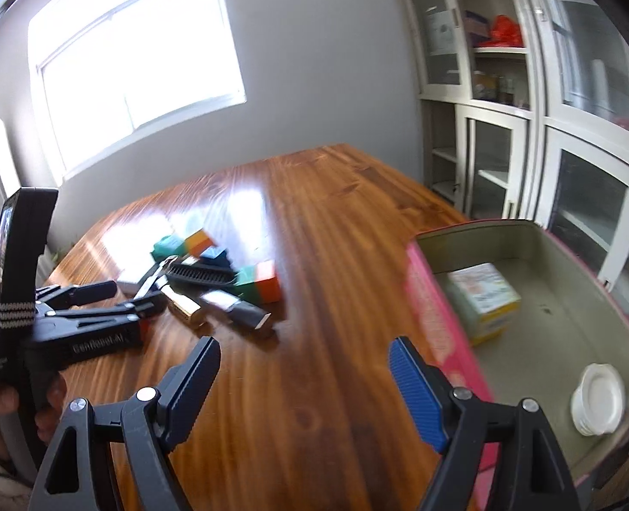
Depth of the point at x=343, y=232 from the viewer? Roughly 37.0 cm.
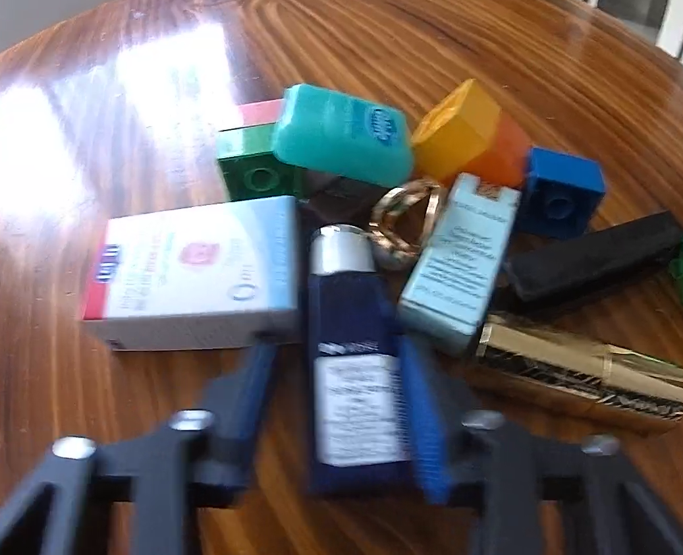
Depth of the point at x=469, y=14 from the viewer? Roughly 30.4 cm.
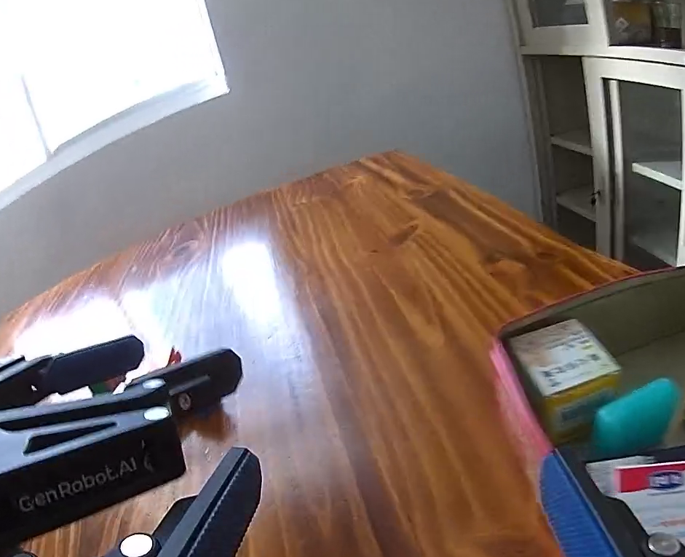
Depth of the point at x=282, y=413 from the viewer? Roughly 30.7 cm.
